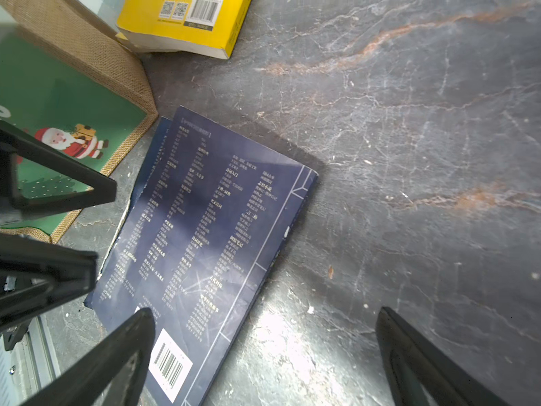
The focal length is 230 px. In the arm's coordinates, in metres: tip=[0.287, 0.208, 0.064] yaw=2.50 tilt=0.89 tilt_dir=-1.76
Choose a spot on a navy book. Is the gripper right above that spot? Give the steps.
Navy book: pixel (209, 220)
Going straight down, the gripper lands at: (308, 309)
Gap right in the image ≈ -0.066 m
Gap up in the image ≈ 0.054 m
Image right, in the arm's axes = (cos(yaw), sin(yaw)) = (cos(2.50), sin(2.50)) = (-0.801, 0.598)
Image up, in the arm's axes = (-sin(yaw), cos(yaw)) = (-0.598, -0.801)
Move = gap right * image right + gap up * image up = -0.066 * (-0.801, 0.598) + 0.054 * (-0.598, -0.801) = (0.021, -0.083) m
Goal = tip + move = (0.287, 0.208) + (0.021, -0.083) = (0.308, 0.125) m
Length of the move = sqrt(0.021^2 + (-0.083)^2) = 0.086 m
Lined up (within 0.02 m)? 0.086 >= 0.02, so no
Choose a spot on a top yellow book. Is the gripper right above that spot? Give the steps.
Top yellow book: pixel (162, 26)
Going straight down, the gripper lands at: (308, 309)
Gap right in the image ≈ -0.129 m
Gap up in the image ≈ 0.247 m
Image right, in the arm's axes = (cos(yaw), sin(yaw)) = (cos(2.50), sin(2.50)) = (-0.801, 0.598)
Image up, in the arm's axes = (-sin(yaw), cos(yaw)) = (-0.598, -0.801)
Move = gap right * image right + gap up * image up = -0.129 * (-0.801, 0.598) + 0.247 * (-0.598, -0.801) = (-0.044, -0.275) m
Goal = tip + move = (0.287, 0.208) + (-0.044, -0.275) = (0.243, -0.067) m
Length of the move = sqrt((-0.044)^2 + (-0.275)^2) = 0.278 m
Lined up (within 0.02 m)? 0.278 >= 0.02, so no
